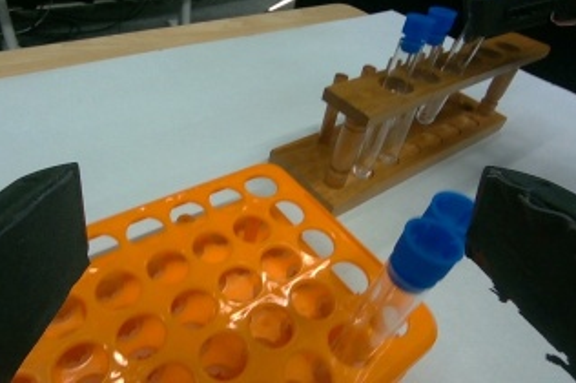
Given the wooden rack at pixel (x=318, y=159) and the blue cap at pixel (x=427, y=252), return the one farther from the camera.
The wooden rack
